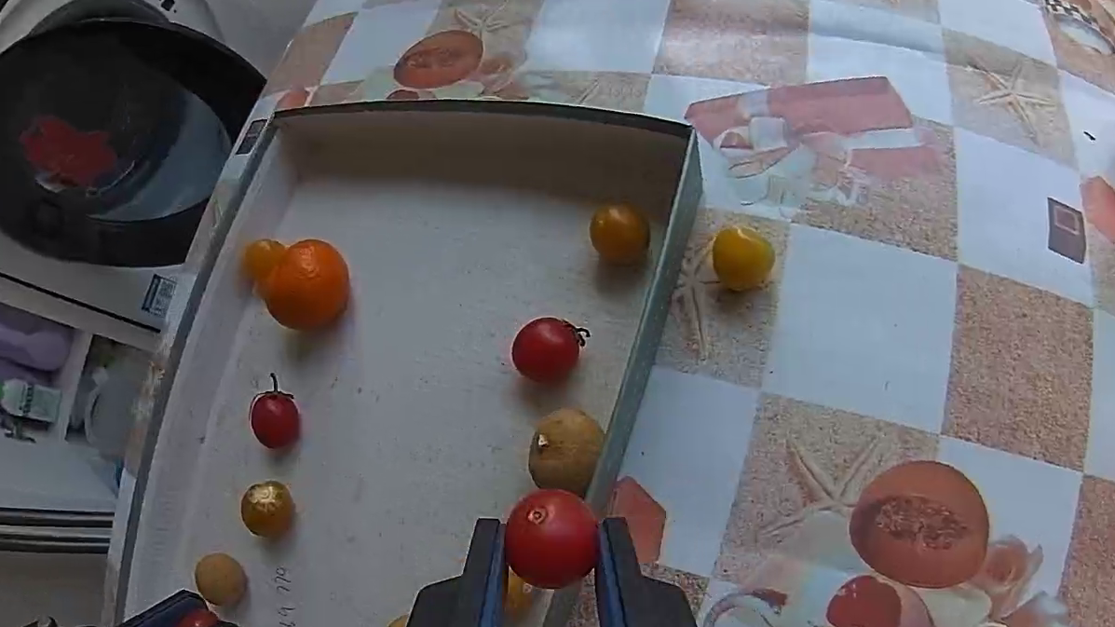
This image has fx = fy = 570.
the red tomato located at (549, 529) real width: 1.9 cm
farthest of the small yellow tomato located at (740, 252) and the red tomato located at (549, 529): the small yellow tomato
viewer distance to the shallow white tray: 22.8 cm
